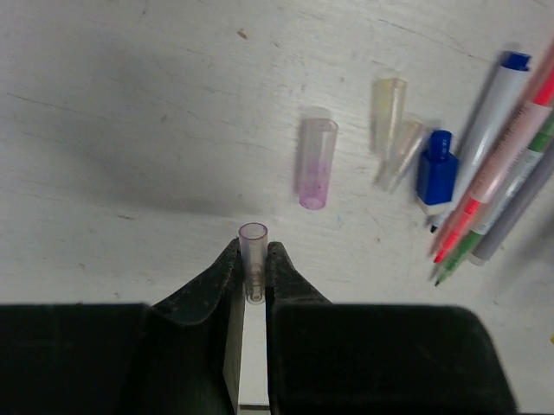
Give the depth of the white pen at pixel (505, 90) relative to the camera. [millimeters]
132 mm

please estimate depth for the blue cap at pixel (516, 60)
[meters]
0.127 m

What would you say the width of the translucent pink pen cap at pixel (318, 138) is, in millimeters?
13 mm

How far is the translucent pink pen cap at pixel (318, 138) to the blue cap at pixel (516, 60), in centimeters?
7.9 cm

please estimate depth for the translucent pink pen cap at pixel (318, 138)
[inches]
5.5 in

